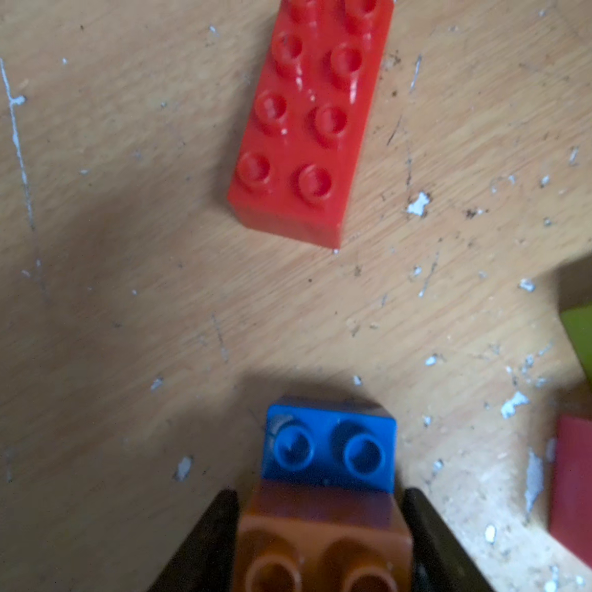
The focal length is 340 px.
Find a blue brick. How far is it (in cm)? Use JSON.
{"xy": [330, 453], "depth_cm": 8.3}
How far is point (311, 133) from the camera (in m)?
0.089
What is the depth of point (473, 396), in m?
0.099
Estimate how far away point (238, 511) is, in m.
0.098
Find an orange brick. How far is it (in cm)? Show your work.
Pixel: (322, 558)
Edge pixels: (236, 545), (411, 563)
Size in the image = sqrt((411 - 236)^2 + (563 - 545)^2) = 176 px
Real size: about 3.5 cm
Depth = focal length * real size / size in the image = 340 * 3.5 / 176 = 6.8 cm
